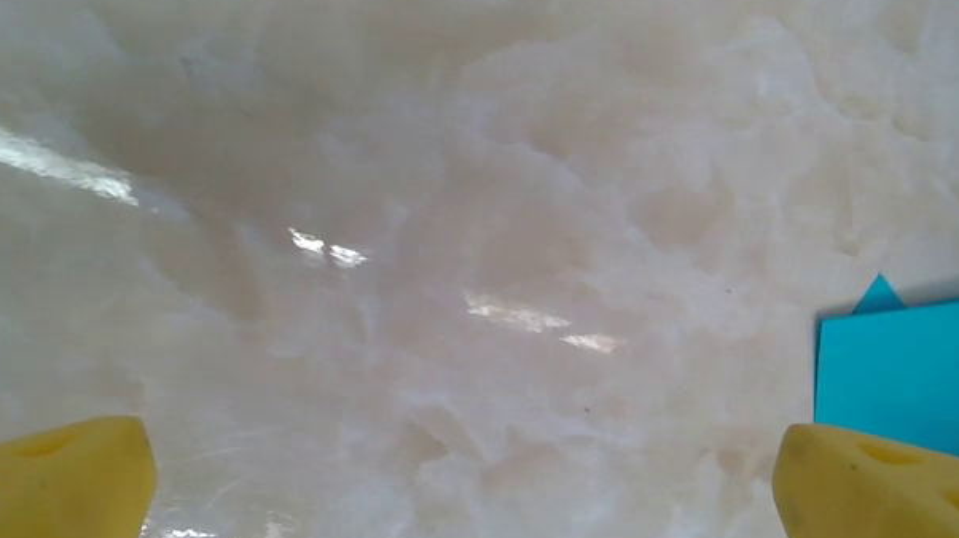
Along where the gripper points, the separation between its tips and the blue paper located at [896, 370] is 0.09 meters.
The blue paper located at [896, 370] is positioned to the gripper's right.
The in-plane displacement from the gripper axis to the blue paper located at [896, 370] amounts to 0.14 meters to the right and 0.06 meters down.
